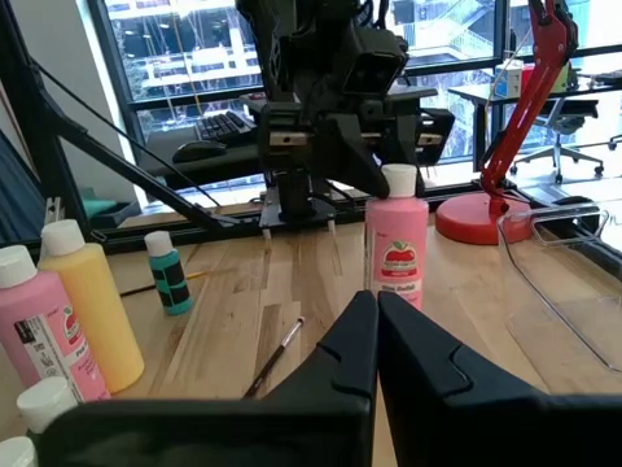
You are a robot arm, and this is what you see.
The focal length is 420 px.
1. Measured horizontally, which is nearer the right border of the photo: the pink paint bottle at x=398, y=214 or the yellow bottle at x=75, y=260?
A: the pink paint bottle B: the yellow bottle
A: the pink paint bottle
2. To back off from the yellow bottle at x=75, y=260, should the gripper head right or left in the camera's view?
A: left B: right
B: right
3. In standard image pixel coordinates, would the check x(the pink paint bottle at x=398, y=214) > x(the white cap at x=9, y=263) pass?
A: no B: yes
B: yes
